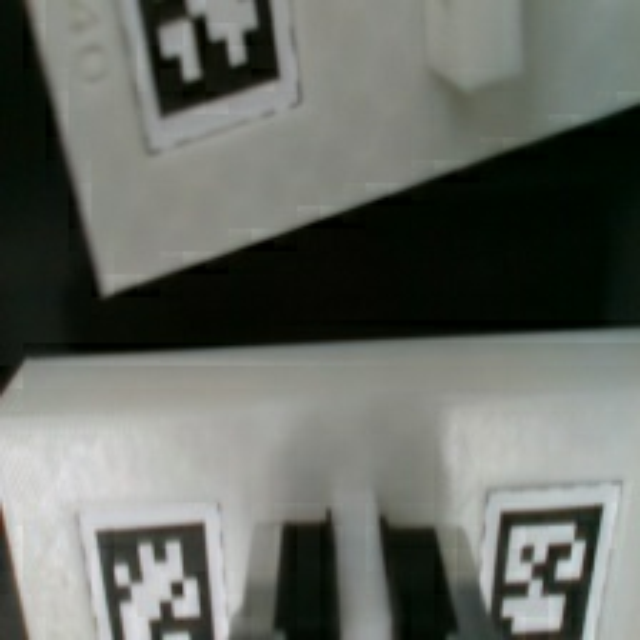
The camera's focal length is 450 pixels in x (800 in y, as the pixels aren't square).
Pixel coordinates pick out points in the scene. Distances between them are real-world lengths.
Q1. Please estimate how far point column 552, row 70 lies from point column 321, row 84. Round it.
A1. The 3D distance between point column 552, row 70 and point column 321, row 84 comes to 4 cm.

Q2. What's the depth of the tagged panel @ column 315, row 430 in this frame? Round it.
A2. From the viewpoint of this photo, the tagged panel @ column 315, row 430 is 7 cm away.

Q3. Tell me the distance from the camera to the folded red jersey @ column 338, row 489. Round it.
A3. I don't see any folded red jersey in this image.

